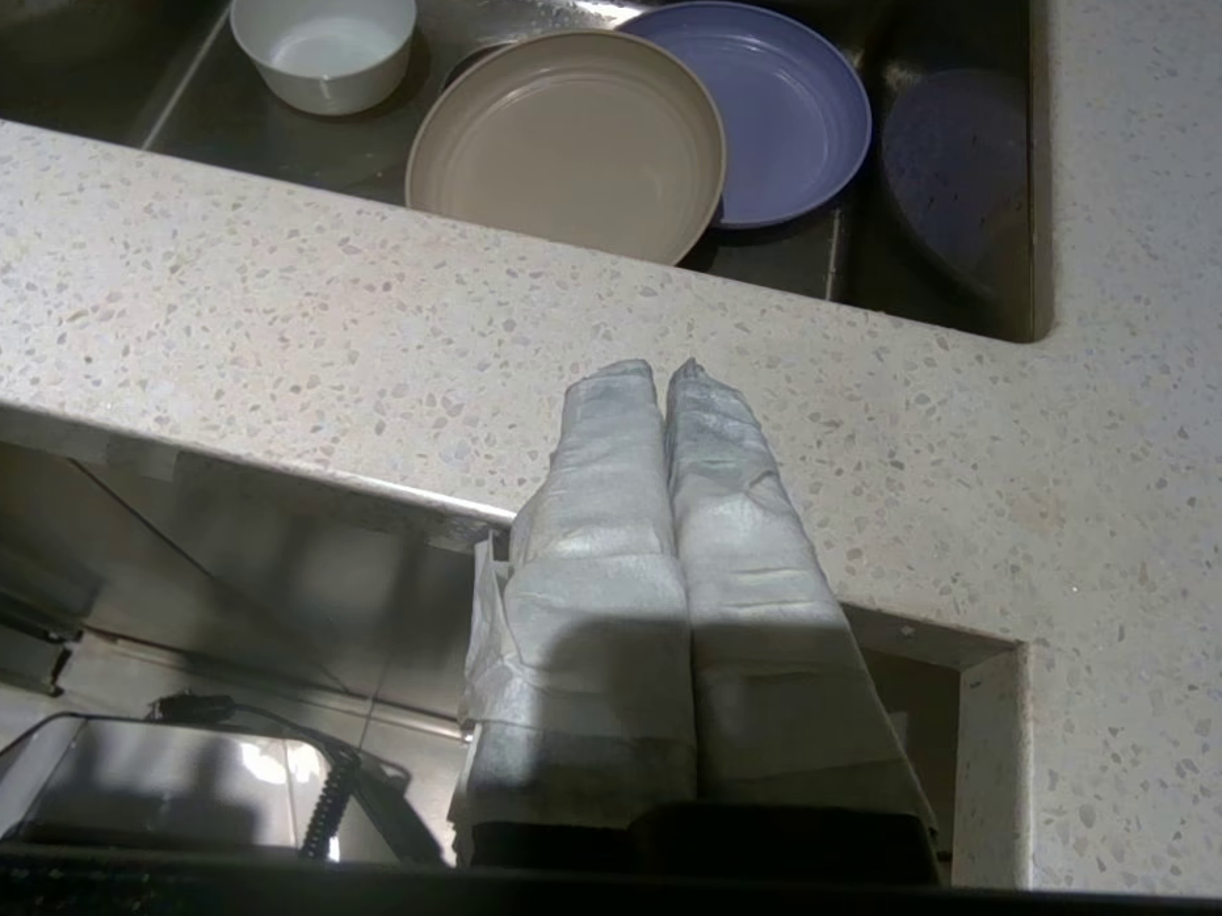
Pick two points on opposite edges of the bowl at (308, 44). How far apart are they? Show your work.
Physical span: about 10.9 cm
Endpoints: (239, 44), (411, 44)
Span in pixels = 411 - 239 = 172 px
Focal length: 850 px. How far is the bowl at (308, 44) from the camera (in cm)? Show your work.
Distance from the camera = focal length * physical span / span in pixels = 850 * 10.9 / 172 = 53.9 cm
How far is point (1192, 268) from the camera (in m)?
0.280
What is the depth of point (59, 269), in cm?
25.8
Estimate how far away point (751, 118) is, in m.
0.555
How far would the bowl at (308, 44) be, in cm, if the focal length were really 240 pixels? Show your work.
Distance from the camera = focal length * physical span / span in pixels = 240 * 10.9 / 172 = 15.2 cm
